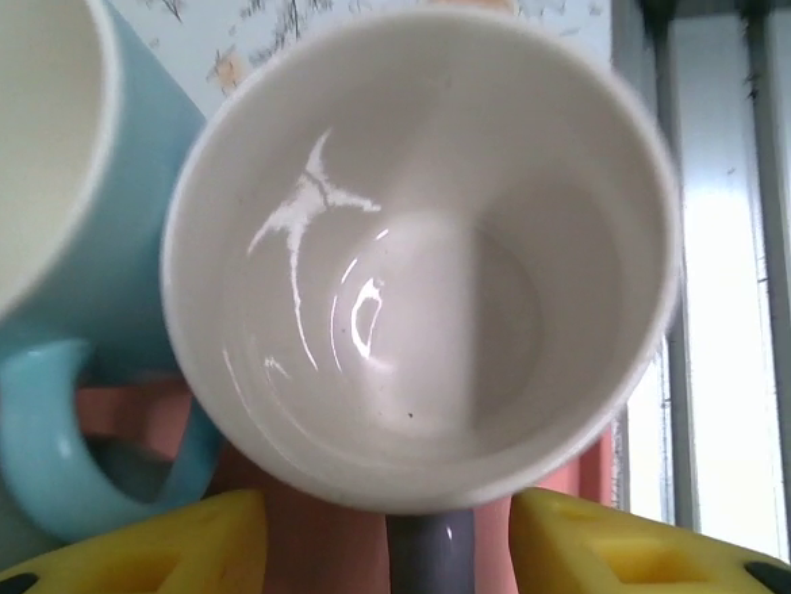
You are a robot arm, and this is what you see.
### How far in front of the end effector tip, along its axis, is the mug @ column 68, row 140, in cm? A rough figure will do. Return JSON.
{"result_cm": 5}

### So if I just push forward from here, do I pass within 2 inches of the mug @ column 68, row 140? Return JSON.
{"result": false}

